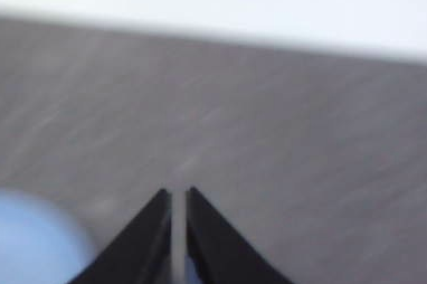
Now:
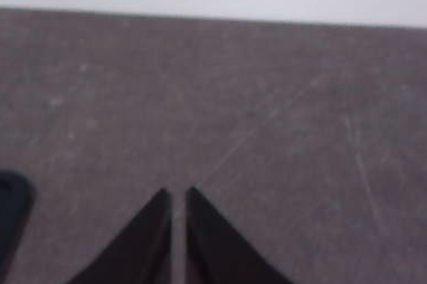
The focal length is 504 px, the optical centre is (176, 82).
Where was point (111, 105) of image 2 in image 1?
[246, 173]
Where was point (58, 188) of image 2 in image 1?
hidden
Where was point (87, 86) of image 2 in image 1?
[219, 144]
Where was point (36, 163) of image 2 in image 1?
hidden
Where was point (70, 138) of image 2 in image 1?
hidden
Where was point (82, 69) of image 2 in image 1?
[211, 120]
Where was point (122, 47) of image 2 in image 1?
[248, 90]
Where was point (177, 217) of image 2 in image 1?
on the gripper
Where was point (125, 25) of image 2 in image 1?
[248, 58]
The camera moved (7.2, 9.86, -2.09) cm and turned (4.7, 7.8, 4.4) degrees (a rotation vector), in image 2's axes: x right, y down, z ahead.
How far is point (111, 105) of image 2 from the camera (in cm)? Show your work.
In image 1: (246, 173)
Lens distortion: small
With the camera's turn undone = (246, 173) rotated by (-4.7, -7.8, -4.4) degrees = (186, 212)
Shift in y = 212 - 105 = 107 px
Pixels from centre = 212 - 82 = 130 px
Depth = (focal length * move down - pixels from centre * move ahead) / shift = (504 * 9.86 - 130 * (-2.09)) / 107 = (4969.44 - (-271.7)) / 107 = 5241.14 / 107 = 49.0 cm
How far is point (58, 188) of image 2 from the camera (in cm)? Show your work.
In image 1: hidden, so can't triangulate
Depth by eye: about 37.0 cm
